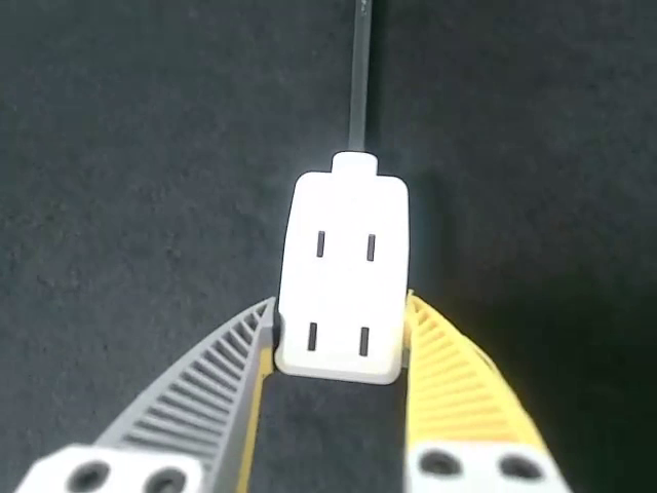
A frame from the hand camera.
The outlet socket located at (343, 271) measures 27 mm across.
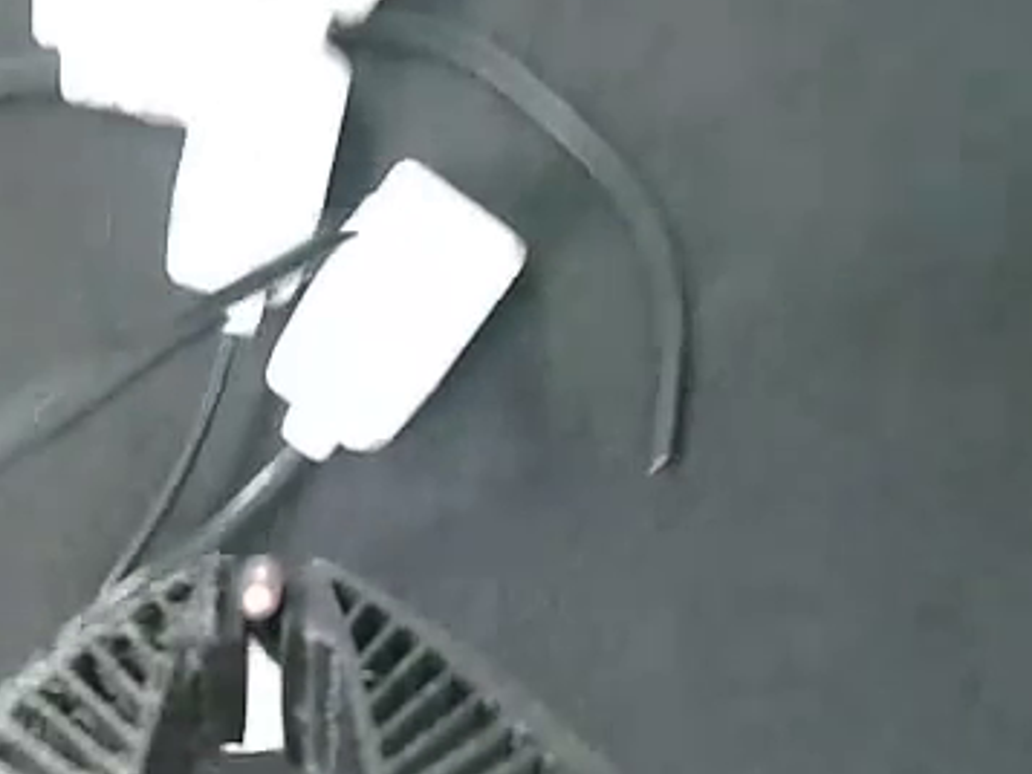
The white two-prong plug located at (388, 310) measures 33 mm across.
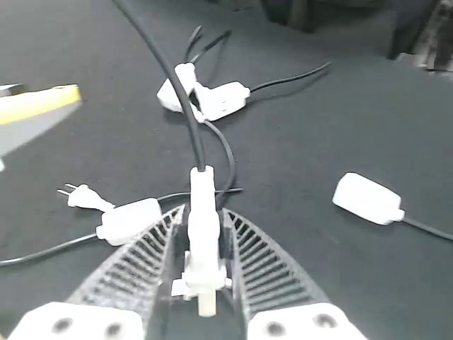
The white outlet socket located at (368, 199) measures 33 mm across.
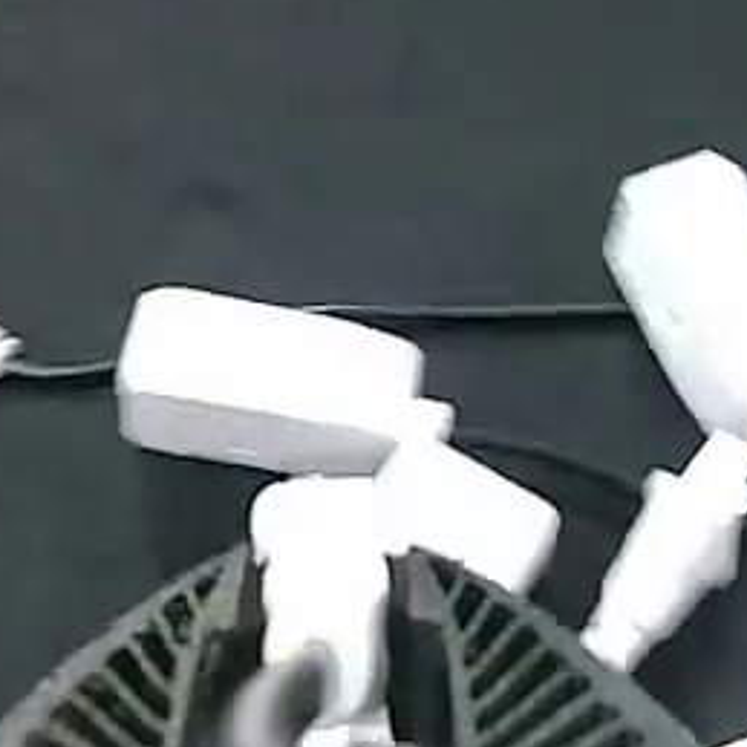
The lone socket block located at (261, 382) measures 29 mm across.
